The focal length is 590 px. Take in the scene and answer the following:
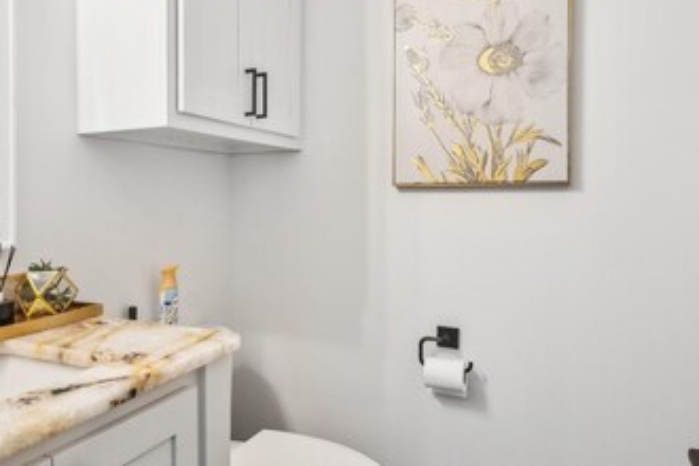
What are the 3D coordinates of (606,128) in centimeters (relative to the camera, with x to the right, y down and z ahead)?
(74, -32, 185)

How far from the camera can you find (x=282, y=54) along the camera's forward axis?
1.97m

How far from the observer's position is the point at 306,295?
2195mm

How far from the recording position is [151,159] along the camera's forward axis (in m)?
1.83

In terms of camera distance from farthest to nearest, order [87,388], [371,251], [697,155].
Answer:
[371,251] → [697,155] → [87,388]

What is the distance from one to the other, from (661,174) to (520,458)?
95cm

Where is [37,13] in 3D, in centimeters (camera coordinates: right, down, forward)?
(-82, -57, 139)

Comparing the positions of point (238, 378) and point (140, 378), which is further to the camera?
point (238, 378)

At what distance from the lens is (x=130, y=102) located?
147 centimetres

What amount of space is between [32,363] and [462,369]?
50.2 inches

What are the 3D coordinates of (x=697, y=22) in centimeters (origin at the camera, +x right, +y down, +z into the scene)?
(94, -59, 174)

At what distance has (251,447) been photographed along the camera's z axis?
5.95 ft

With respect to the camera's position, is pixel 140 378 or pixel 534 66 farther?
pixel 534 66

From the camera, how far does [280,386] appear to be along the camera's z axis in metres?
2.25

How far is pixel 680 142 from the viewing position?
1.78 m

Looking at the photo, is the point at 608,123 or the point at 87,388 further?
the point at 608,123

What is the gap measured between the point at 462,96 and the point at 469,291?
24.7 inches

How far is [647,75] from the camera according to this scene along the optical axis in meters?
1.80

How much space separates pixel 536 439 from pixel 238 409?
3.49 feet

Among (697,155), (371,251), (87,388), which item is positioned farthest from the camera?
(371,251)

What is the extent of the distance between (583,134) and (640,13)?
0.37 metres

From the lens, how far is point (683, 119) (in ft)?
5.82

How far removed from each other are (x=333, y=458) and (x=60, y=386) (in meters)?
1.04
